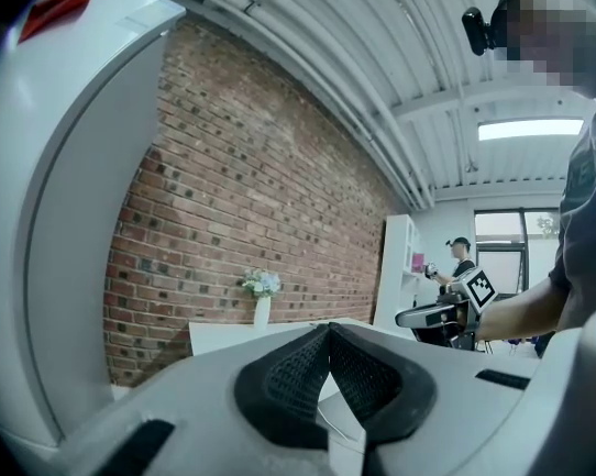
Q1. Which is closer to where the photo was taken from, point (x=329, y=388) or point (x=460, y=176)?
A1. point (x=329, y=388)

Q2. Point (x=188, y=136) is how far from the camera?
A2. 0.69 metres

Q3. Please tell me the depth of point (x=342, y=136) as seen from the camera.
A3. 1.43 metres

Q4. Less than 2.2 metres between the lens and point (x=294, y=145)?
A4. yes

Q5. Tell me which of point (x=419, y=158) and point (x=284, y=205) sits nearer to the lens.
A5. point (x=284, y=205)

